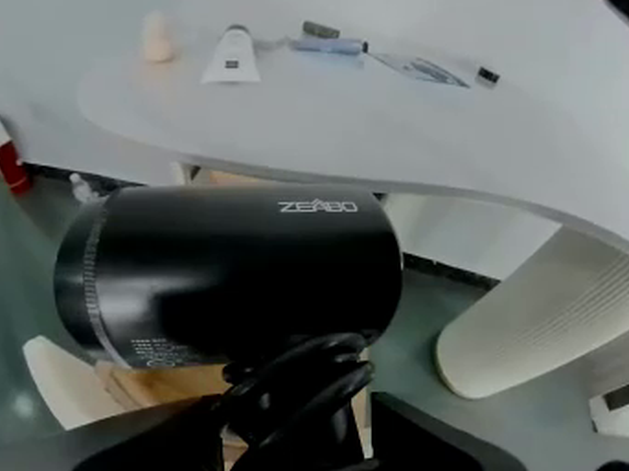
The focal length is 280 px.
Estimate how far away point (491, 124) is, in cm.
29.4
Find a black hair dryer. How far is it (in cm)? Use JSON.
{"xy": [234, 271], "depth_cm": 9.5}
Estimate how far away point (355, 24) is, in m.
0.523
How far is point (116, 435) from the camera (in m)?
0.068
